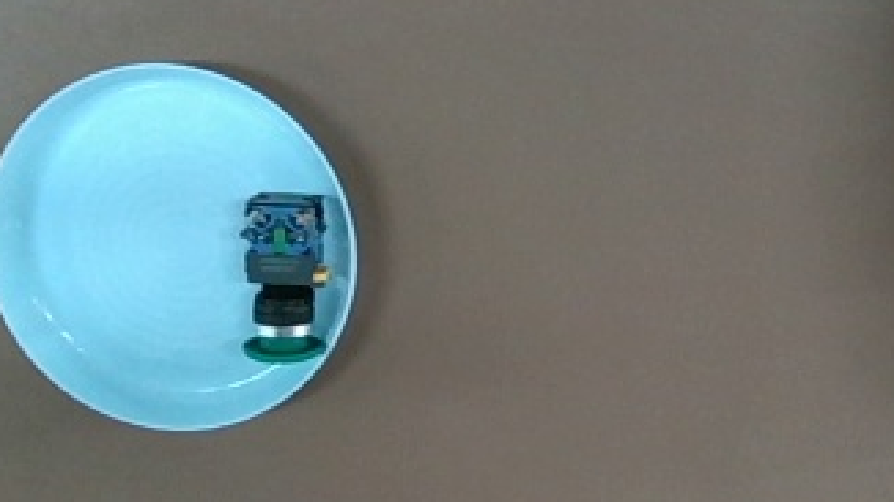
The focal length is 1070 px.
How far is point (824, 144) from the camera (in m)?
0.504
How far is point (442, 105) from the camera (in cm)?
51.1
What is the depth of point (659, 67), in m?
0.502
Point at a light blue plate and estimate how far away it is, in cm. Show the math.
Position in the image: (119, 193)
Edges: (168, 67), (168, 429)
Apparent span = 429 - 67 = 362 px
Real span ≈ 18.2 cm
Distance from the camera = focal length × real span / apparent span = 1070 × 18.2 / 362 = 53.8 cm
